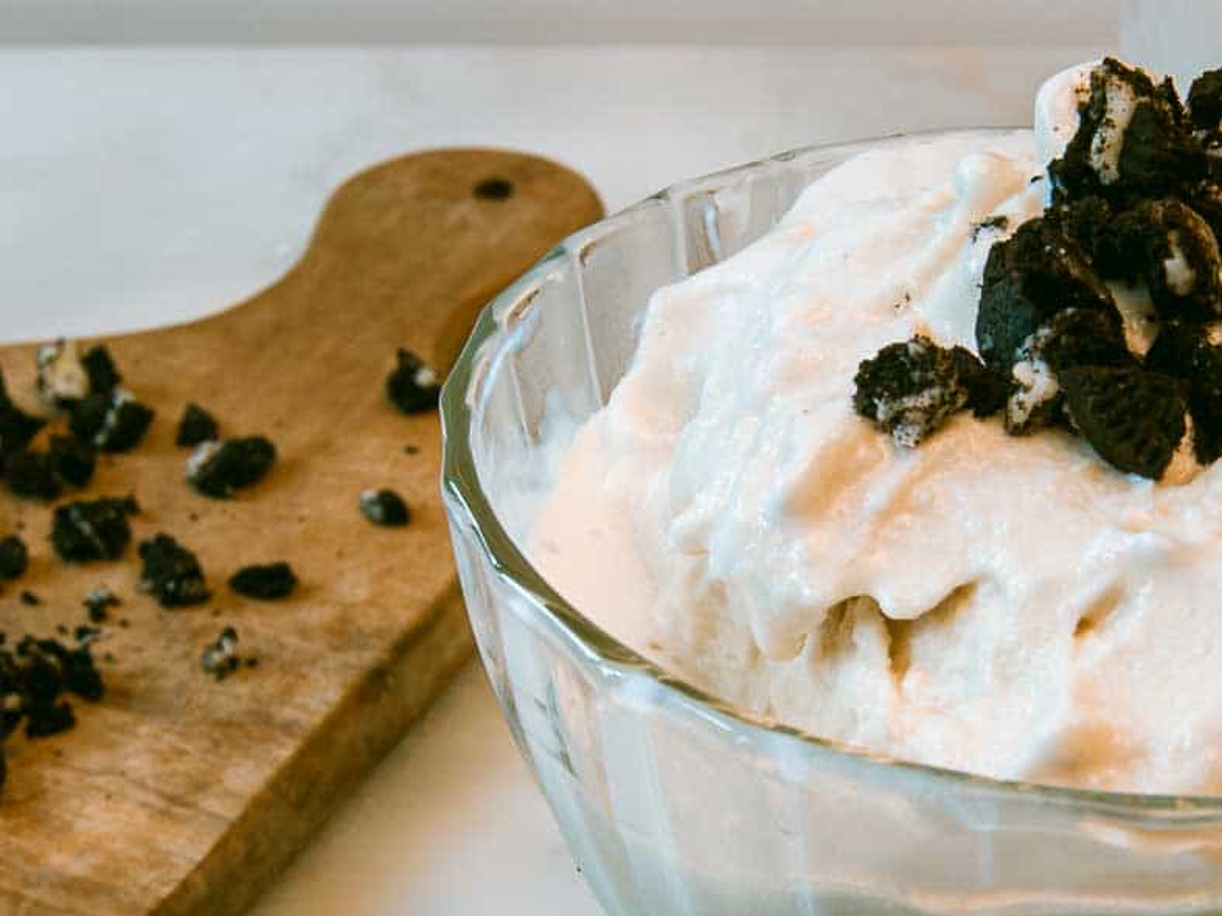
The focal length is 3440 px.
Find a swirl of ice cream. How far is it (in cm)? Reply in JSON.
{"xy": [1087, 544], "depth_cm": 23.4}
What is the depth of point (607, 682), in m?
0.228
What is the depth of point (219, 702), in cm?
34.4
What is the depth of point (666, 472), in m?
0.260
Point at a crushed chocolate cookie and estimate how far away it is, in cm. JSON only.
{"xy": [1031, 287], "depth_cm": 24.4}
